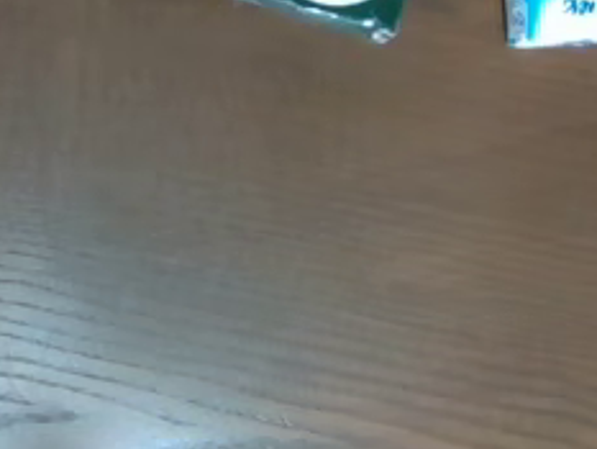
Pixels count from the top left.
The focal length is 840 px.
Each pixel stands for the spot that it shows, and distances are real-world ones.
Please determine how far apart the spot at 211,98 and the spot at 244,360 are.
~4.2 in.
Guess how far the spot at 98,137 is from the lens.
~12.3 in.
Please tell me the depth of the spot at 211,98 as seen from the camera.
~12.6 in.
